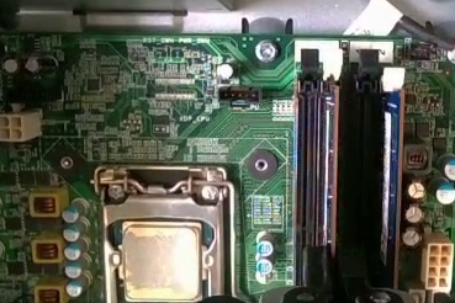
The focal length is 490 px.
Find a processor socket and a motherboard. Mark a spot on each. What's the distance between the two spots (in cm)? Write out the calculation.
Processor socket: pixel (160, 250), depth ≈ 18.7 cm
Motherboard: pixel (98, 182), depth ≈ 18.4 cm
Offset across the image ≈ 3.5 cm
Depth offset = 18.7 - 18.4 = 0.3 cm
Total distance = √(offset across the image² + depth offset²) = √(3.5² + 0.3²) = 3.5 cm
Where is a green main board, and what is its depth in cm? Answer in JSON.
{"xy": [125, 99], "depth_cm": 18.4}
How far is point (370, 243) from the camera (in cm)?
16.6
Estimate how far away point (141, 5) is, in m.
0.166
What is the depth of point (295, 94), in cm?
17.5
